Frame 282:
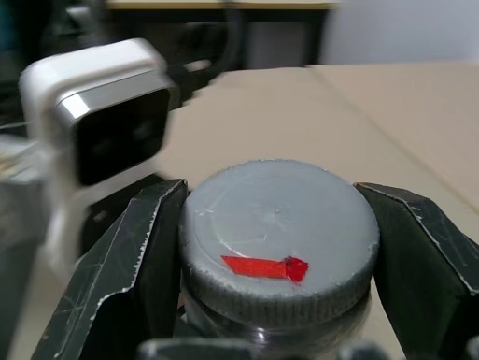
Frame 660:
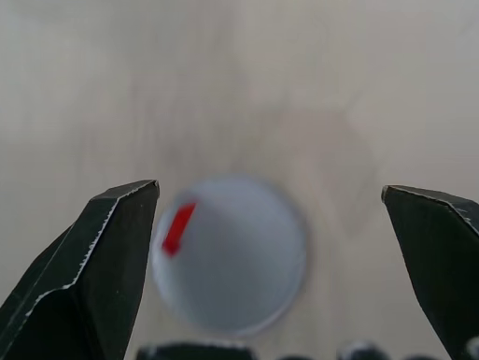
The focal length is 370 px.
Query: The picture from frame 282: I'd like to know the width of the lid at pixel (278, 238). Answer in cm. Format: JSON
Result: {"value_cm": 4.3}
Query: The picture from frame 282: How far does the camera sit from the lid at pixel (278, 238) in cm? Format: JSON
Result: {"value_cm": 8.0}
